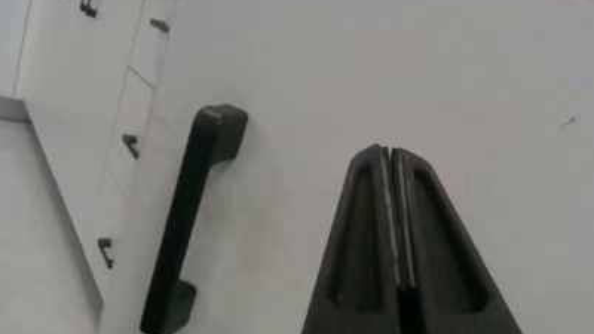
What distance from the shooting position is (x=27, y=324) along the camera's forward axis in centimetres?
110.5

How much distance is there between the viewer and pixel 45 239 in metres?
1.480

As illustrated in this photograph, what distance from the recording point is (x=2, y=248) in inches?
53.76

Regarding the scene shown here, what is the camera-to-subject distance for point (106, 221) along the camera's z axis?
42.21 inches

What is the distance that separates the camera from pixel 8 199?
1.633m

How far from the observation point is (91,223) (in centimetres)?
116.1

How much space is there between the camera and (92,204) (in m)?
1.178
